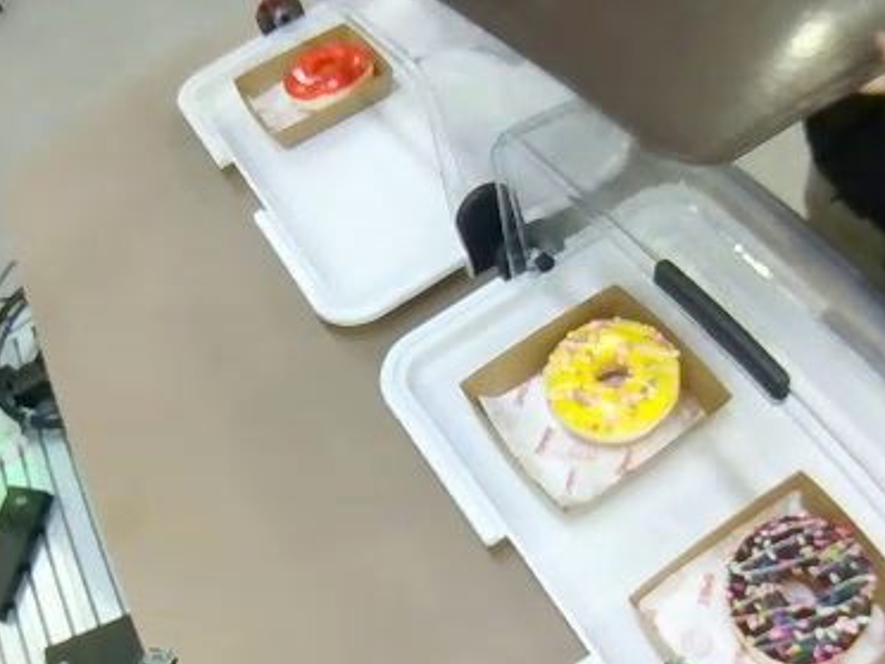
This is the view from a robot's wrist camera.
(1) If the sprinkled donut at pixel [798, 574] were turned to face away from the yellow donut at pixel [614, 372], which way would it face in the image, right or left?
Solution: Right
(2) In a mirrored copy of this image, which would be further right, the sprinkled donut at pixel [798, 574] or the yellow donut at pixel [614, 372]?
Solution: The yellow donut
